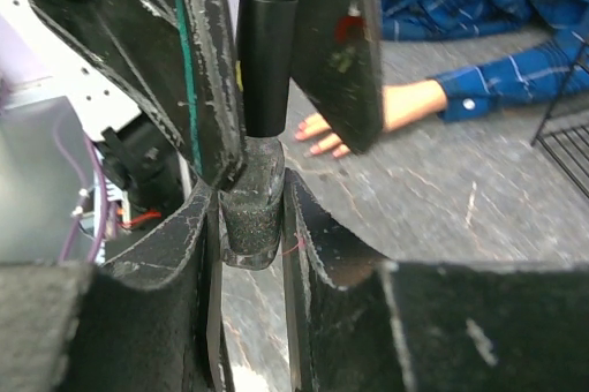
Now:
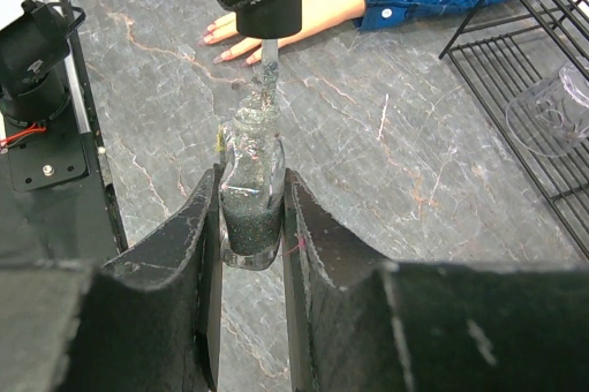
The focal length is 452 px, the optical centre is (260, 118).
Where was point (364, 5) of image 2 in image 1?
[445, 98]
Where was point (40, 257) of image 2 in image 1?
hidden
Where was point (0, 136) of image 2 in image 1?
[126, 220]
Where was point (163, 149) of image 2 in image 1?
hidden
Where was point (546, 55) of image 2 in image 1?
out of view
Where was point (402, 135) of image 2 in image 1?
[492, 223]
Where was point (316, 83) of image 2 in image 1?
[400, 173]
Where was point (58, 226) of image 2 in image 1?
hidden
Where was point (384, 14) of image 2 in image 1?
[467, 105]
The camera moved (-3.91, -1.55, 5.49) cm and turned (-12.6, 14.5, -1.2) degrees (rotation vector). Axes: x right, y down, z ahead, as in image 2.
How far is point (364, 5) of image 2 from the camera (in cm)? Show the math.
In image 1: (445, 98)
Lens distortion: small
Corrected for the turn = (445, 98) rotated by (12.6, -14.5, 1.2) degrees = (326, 3)
Disparity in x = 326 - 364 = -38 px
Pixels from centre = 326 - 260 = 66 px
Depth = (focal length · move right - pixels from centre · move ahead) / disparity = (452 · (-3.91) - 66 · 5.49) / (-38) = (-1767.32 - 362.34) / (-38) = -2129.66 / (-38) = 56.0 cm
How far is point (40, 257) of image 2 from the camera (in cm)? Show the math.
In image 1: hidden, so can't triangulate
Estimated depth ≈ 41.1 cm
